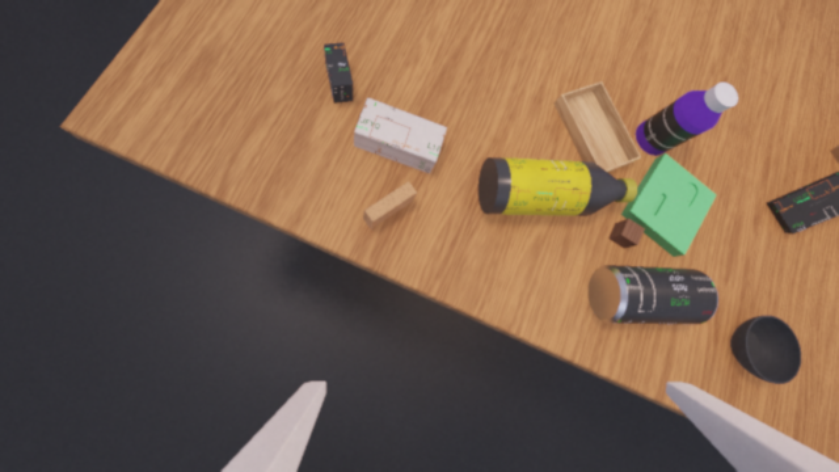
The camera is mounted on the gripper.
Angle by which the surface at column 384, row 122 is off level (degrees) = 0
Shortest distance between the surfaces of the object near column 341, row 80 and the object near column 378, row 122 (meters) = 0.022
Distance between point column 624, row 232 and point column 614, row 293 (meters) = 0.091
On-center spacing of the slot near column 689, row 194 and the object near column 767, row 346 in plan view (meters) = 0.208
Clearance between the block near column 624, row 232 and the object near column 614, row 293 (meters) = 0.028
